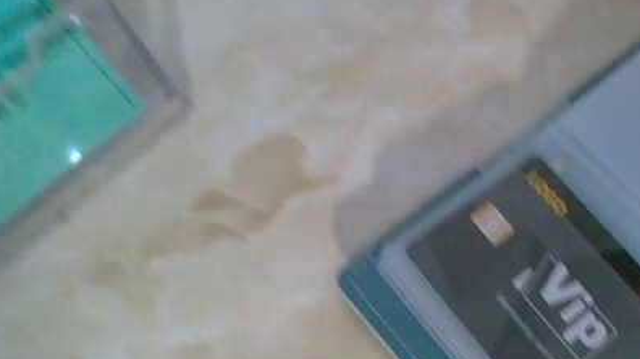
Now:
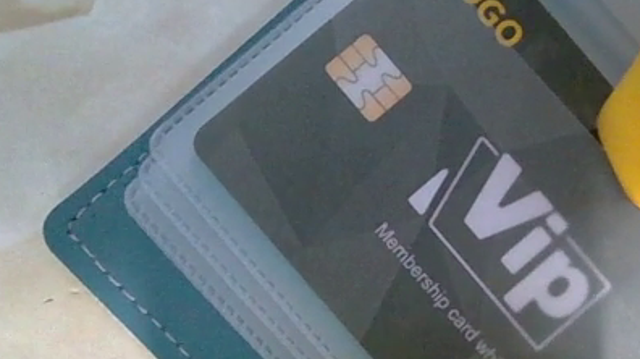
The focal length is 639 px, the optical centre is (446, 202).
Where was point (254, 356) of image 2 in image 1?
[440, 357]
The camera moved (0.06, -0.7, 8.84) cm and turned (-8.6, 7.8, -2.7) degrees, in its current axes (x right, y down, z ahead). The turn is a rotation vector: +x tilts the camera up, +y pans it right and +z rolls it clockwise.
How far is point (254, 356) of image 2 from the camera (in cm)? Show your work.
Same point in image 1: (440, 357)
Lens distortion: small
Corrected for the turn = (440, 357) rotated by (8.6, -7.8, 2.7) degrees = (348, 257)
Parallax in y = 257 - 356 = -99 px
Pixels from centre = 257 - 202 = 55 px
Depth = (focal length * move down - pixels from centre * move ahead) / parallax = (639 * (-0.7) - 55 * 8.84) / (-99) = (-447.3 - 486.2) / (-99) = -933.5 / (-99) = 9.4 cm
